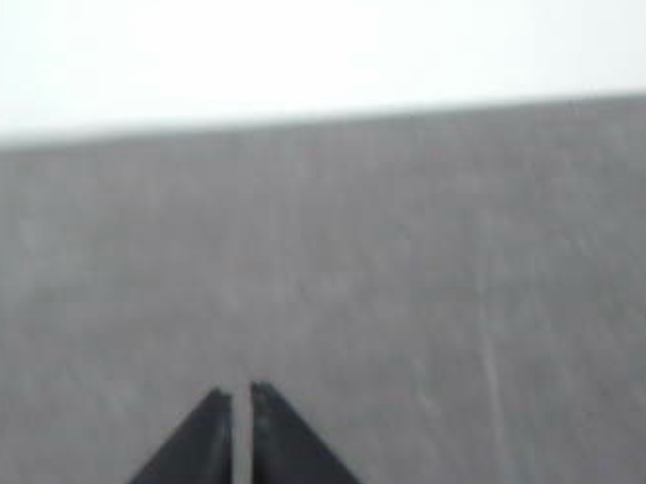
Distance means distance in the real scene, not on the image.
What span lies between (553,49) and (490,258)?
293 mm

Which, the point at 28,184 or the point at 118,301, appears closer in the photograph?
the point at 118,301

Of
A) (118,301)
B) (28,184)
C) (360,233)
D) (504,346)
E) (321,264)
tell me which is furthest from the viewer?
(28,184)

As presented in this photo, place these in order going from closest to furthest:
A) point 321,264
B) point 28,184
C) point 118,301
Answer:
point 118,301 → point 321,264 → point 28,184

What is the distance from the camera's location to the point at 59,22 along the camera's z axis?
676 millimetres

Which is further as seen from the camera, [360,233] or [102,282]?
[360,233]

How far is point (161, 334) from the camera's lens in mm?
438

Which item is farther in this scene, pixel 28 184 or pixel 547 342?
pixel 28 184

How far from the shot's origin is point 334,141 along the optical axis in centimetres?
68.3

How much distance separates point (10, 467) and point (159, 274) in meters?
0.17

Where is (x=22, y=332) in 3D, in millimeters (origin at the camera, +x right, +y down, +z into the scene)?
(-154, 47, 443)

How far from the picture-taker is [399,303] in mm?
460

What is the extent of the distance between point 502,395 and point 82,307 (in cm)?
21.9

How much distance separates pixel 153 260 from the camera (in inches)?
20.12

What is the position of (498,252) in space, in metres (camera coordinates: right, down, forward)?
(0.098, 0.006, 0.506)

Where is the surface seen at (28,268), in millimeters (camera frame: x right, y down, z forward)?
(-173, 16, 506)

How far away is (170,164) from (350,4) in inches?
7.55

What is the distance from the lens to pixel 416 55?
71.7 cm

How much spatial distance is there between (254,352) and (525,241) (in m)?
0.18

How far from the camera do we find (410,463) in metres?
0.35

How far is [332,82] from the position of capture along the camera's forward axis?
0.72 m

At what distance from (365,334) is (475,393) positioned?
0.212 feet

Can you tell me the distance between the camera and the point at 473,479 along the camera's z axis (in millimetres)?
343
